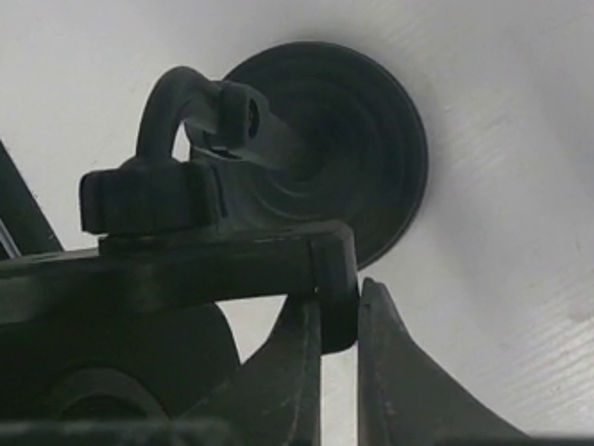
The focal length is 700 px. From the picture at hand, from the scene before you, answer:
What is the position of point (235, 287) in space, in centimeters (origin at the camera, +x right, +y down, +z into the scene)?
(-1.1, 1.2, 12.9)

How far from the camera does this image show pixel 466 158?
1.045ft

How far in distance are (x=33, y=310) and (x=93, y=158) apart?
256mm

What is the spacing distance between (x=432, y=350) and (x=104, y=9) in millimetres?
242

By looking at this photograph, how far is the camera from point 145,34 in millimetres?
365

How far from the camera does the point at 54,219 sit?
0.387m

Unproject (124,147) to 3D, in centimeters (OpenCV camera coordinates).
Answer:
(-9.0, -3.9, 37.2)

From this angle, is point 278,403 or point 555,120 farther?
point 555,120

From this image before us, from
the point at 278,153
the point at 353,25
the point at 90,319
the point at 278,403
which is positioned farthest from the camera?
the point at 353,25

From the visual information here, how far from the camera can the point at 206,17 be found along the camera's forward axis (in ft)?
1.163

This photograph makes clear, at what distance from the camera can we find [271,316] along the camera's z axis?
351 millimetres

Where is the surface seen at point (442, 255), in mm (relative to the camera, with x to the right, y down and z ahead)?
(69, 15, 324)

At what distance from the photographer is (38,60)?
0.386 m

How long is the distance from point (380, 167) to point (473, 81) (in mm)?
59

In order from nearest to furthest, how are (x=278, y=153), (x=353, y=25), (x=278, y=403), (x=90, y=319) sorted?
(x=278, y=403) → (x=90, y=319) → (x=278, y=153) → (x=353, y=25)

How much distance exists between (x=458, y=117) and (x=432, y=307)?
9.0 centimetres

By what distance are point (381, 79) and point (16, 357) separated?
0.727 ft

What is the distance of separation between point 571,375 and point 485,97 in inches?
5.21

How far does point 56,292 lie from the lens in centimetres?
13.2

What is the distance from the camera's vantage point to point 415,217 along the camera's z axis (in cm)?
32.7

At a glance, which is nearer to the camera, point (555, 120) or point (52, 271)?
point (52, 271)

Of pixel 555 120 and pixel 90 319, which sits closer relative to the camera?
pixel 90 319

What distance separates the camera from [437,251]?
0.324m
